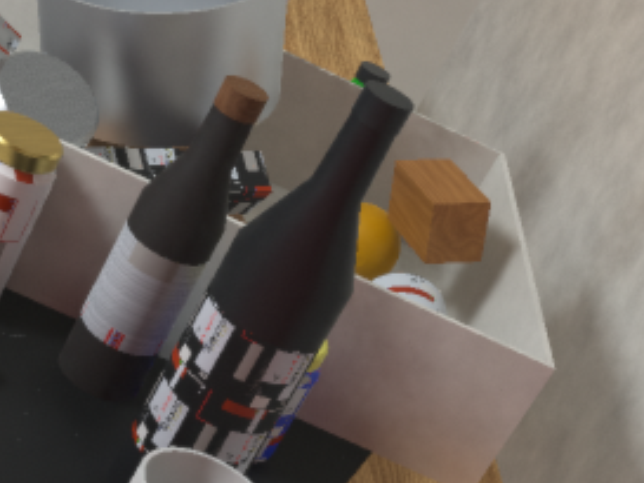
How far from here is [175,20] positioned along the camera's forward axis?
1293 mm

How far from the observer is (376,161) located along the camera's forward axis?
3.227ft

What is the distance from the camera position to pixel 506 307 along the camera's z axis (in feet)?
4.57

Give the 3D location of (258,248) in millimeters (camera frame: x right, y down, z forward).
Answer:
(-36, 4, 995)

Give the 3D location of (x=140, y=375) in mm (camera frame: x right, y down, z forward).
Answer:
(-121, 90, 1163)

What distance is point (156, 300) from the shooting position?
1.13 m

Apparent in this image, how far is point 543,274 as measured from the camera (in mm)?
1917

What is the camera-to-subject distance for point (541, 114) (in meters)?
2.11

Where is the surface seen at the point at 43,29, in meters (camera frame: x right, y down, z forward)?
(-0.217, -0.167, 1.358)

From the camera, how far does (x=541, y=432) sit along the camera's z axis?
1.76 metres

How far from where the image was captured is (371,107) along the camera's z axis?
0.97m

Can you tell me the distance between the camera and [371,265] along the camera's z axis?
1.47m
